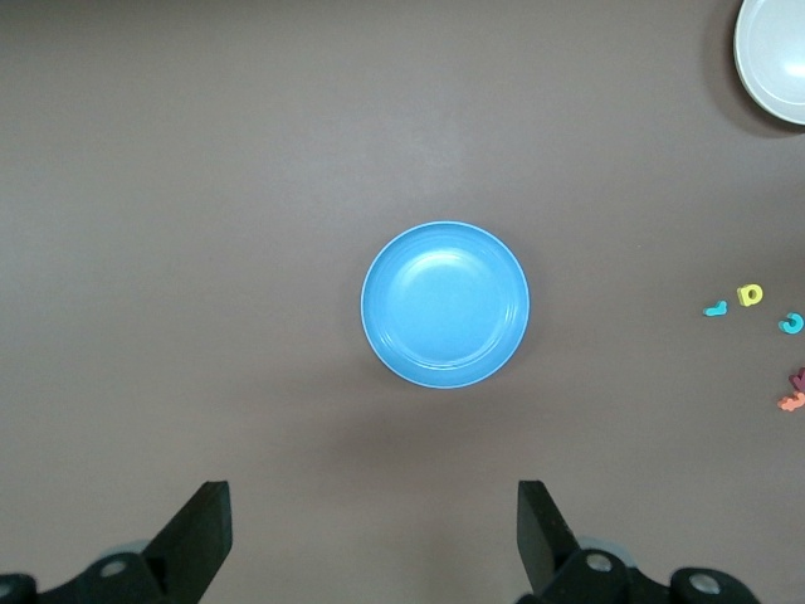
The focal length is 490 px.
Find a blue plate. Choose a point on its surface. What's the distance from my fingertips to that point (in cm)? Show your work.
Where the fingertips would meet: pixel (375, 491), depth ≈ 16.4 cm
Blue plate: pixel (445, 288), depth ≈ 58.6 cm
Ahead = object depth - fingertip depth = 58.6 - 16.4 = 42.2 cm
Right of the fingertips ≈ 5.8 cm
Down from the fingertips ≈ -8.5 cm
Straight-line distance = √(ahead² + right² + down²) = √(42.2² + 5.8² + (-8.5)²) = 43.4 cm
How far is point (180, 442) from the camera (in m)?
0.61
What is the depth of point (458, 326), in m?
0.59
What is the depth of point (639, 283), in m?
0.59
